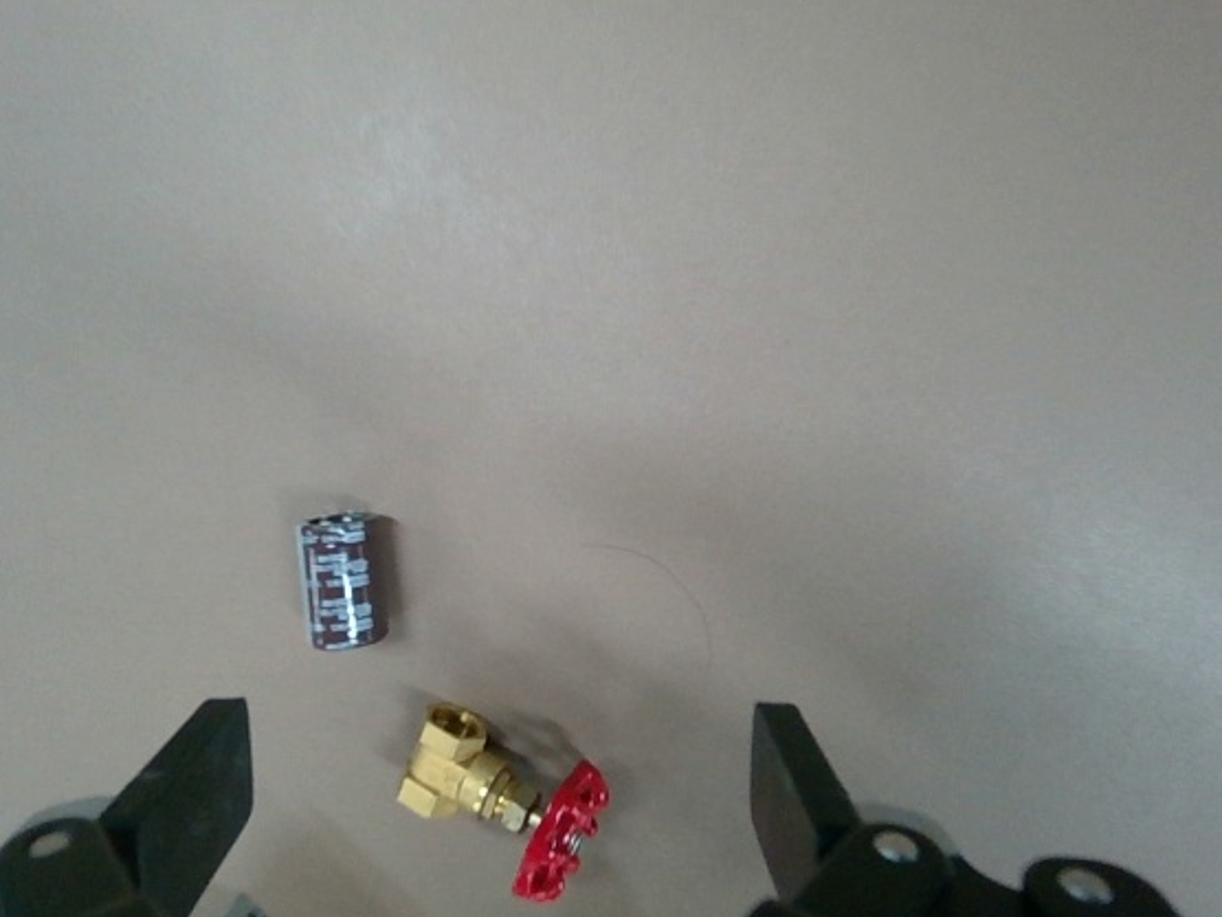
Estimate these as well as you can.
**I'm about to grab the dark brown cylindrical electrolytic capacitor at (x=343, y=608). How wide is it, in cm?**
2.5 centimeters

**Give me the longest visible dimension of the dark brown cylindrical electrolytic capacitor at (x=343, y=608). Give it in cm.**
4.8 centimeters end to end.

